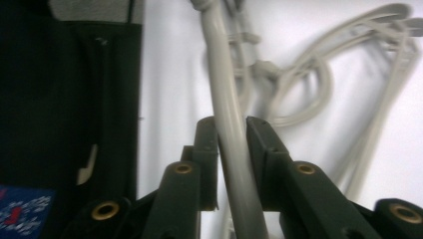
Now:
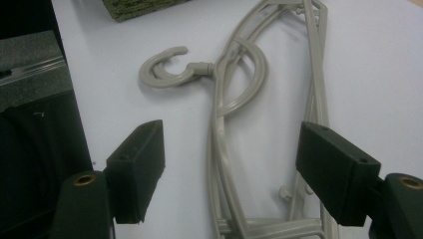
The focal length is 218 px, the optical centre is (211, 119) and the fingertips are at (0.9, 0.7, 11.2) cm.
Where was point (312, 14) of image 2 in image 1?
[402, 55]
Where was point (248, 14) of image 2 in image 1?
[337, 27]
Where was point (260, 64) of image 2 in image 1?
[325, 88]
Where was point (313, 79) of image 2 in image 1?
[371, 122]
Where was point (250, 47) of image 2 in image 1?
[323, 65]
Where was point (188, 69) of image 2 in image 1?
[254, 66]
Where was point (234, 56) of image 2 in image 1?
[304, 69]
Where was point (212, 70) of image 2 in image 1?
[278, 76]
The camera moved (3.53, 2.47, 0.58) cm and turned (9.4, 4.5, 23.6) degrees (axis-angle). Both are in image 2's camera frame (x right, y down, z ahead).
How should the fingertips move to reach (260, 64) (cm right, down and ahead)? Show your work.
Match in image 1: (325, 88)
Lens distortion: small
Corrected for the turn = (325, 88) rotated by (-9.4, -4.5, -23.6) degrees = (289, 86)
Disparity in x = 289 - 260 = 29 px
Pixels from centre = 289 - 211 = 78 px
Depth = (focal length × move right - pixels from centre × move ahead) / disparity = (218 × 3.53 - 78 × 0.58) / 29 = (769.54 - 45.24) / 29 = 724.3 / 29 = 25.0 cm
Right of the camera = (x - centre x) × depth / focal length = (260 - 211) × 25.0 / 218 = 5.6 cm
Down from the camera = (y - centre y) × depth / focal length = (64 - 119) × 25.0 / 218 = -6.3 cm
Offset = (right, down, depth) - fingertips = (5.6, -6.3, 25.0) - (0.9, 0.7, 11.2) = (4.7, -7.0, 13.8) cm
Between the fingers? no
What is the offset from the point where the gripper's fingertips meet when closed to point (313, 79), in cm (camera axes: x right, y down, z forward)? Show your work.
Match in image 1: (371, 122)
Lens distortion: small
Corrected for the turn = (371, 122) rotated by (-9.4, -4.5, -23.6) degrees = (341, 98)
Disparity in x = 341 - 313 = 28 px
Pixels from centre = 341 - 211 = 130 px
Depth = (focal length × move right - pixels from centre × move ahead) / disparity = (218 × 3.53 - 130 × 0.58) / 28 = (769.54 - 75.4) / 28 = 694.14 / 28 = 24.8 cm
Right of the camera ≈ 11.8 cm
Down from the camera ≈ -4.6 cm
Offset = (right, down, depth) - fingertips = (11.8, -4.6, 24.8) - (0.9, 0.7, 11.2) = (10.9, -5.3, 13.6) cm
Between the fingers? no
